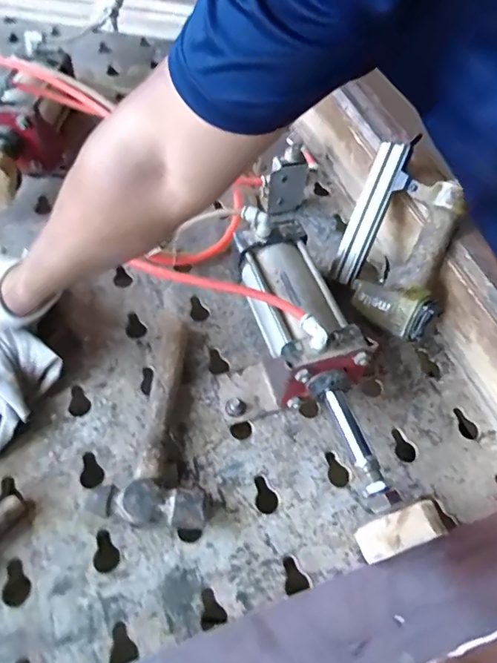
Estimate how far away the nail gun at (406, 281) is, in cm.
62.2
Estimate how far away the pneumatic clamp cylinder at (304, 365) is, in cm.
55.4
